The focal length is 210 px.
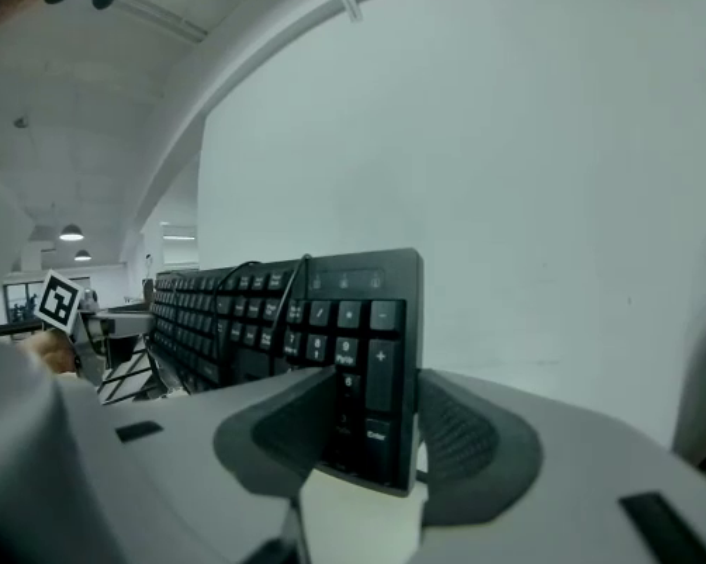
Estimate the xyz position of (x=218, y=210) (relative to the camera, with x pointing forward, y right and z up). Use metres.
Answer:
(0.857, -0.613, 0.310)

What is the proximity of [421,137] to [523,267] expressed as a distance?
0.366 meters

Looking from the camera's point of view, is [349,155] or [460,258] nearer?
[460,258]

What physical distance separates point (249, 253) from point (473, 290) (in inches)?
29.04

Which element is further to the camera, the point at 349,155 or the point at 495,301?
the point at 349,155

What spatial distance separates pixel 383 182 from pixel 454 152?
178 millimetres

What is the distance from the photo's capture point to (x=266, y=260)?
0.708m

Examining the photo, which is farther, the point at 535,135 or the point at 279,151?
the point at 279,151

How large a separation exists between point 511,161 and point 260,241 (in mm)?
762

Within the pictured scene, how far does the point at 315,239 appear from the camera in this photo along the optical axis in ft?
1.926

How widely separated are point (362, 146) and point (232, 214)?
610 millimetres

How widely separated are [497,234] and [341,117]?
0.519 meters

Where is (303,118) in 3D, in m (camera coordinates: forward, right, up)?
(0.572, -0.176, 0.522)

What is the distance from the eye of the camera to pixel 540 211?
0.302 meters

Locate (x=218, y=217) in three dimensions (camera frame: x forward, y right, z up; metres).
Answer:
(0.860, -0.609, 0.277)

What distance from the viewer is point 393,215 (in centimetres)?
46.4

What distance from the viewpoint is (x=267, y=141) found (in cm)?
66.2

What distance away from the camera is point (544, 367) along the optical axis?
1.049 ft

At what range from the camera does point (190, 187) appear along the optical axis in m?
3.400

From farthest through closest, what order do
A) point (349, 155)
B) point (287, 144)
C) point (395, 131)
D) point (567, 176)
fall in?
point (287, 144), point (349, 155), point (395, 131), point (567, 176)

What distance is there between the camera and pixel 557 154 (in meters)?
0.261

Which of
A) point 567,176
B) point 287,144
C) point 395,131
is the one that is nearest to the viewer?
point 567,176

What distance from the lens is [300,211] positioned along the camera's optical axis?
1.991 feet
